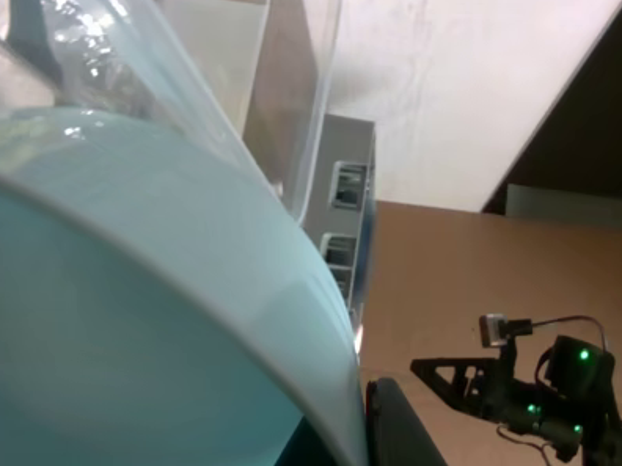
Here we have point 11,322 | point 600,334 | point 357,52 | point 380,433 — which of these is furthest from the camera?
point 600,334

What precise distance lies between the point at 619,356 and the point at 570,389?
0.672m

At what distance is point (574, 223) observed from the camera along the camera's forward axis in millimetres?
1201

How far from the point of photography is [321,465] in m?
0.063

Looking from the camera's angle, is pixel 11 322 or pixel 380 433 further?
pixel 11 322

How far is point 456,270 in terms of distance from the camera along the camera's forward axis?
3.964 feet

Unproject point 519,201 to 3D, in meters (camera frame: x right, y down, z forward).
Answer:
(0.527, -0.080, 1.246)

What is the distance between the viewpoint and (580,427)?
0.564 meters

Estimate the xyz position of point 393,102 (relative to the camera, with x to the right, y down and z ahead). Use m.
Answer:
(0.132, -0.208, 0.803)

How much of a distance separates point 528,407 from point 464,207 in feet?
2.370

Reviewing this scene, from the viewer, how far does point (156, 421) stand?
0.145 metres

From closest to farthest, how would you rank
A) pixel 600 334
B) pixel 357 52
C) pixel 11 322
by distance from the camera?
1. pixel 11 322
2. pixel 357 52
3. pixel 600 334

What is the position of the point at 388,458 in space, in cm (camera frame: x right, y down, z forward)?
(1.0, 2.8, 6.4)

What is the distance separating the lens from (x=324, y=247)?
24.54 inches

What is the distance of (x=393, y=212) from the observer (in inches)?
49.97

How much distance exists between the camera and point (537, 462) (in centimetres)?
107.2

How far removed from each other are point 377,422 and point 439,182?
1.071 meters

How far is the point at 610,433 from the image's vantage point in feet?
1.785

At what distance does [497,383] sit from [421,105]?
445 mm

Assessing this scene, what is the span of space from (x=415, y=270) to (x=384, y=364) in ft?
0.768

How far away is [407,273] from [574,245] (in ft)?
1.357

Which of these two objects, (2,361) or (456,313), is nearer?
(2,361)
